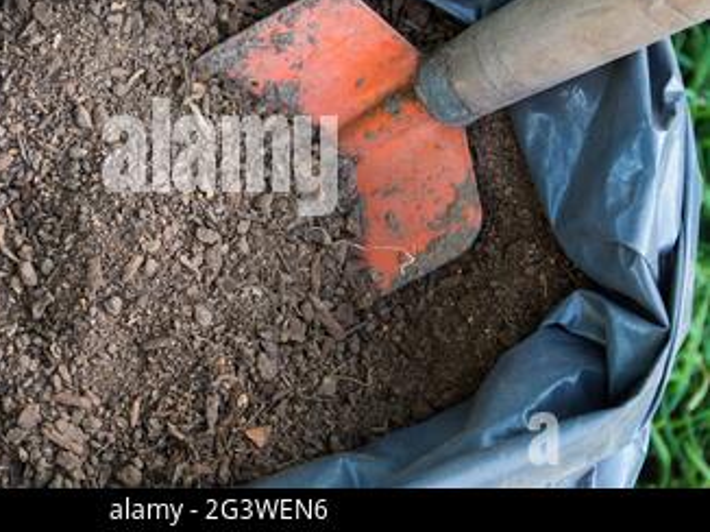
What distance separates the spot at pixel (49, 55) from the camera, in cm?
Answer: It's roughly 68.8 cm from the lens.
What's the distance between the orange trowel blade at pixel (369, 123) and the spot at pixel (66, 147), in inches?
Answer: My estimate is 4.4 in.
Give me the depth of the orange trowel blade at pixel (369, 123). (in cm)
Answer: 70.7 cm or so.
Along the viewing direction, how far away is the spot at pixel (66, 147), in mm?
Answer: It's 688 mm away.
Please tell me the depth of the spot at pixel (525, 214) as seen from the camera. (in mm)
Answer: Depth: 695 mm.
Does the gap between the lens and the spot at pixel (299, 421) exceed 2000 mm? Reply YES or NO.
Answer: NO
